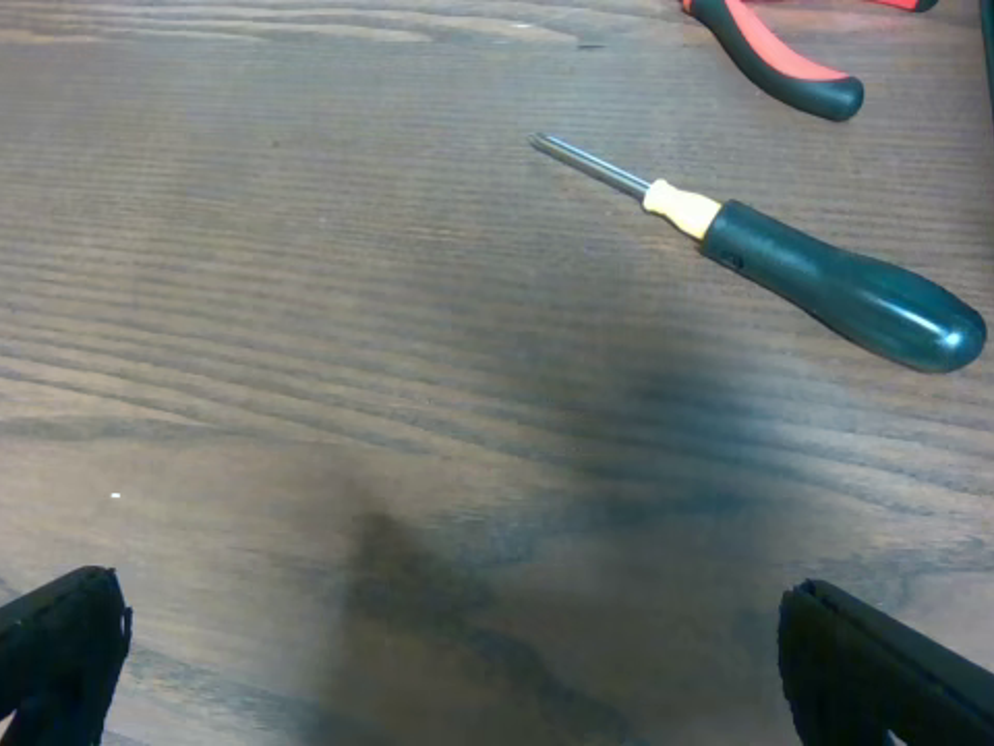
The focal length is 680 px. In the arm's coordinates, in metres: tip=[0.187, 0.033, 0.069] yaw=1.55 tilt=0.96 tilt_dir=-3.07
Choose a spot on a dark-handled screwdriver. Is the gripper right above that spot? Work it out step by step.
Dark-handled screwdriver: at (872, 299)
Where the gripper would land: (494, 668)
Error right in the picture ≈ 0.105 m
Error up in the picture ≈ 0.089 m
Picture right, in the arm's axes = (cos(yaw), sin(yaw)) = (cos(1.55), sin(1.55)) = (0.021, 1.000)
Picture up, in the arm's axes = (-sin(yaw), cos(yaw)) = (-1.000, 0.021)
Move = error right · picture right + error up · picture up = 0.105 · (0.021, 1.000) + 0.089 · (-1.000, 0.021) = (-0.087, 0.107) m
Target = tip + move = (0.187, 0.033) + (-0.087, 0.107) = (0.100, 0.140) m
Length of the move = √((-0.087)² + 0.107²) = 0.138 m
Lined up (within 0.02 m)? 0.138 ≥ 0.02, so no
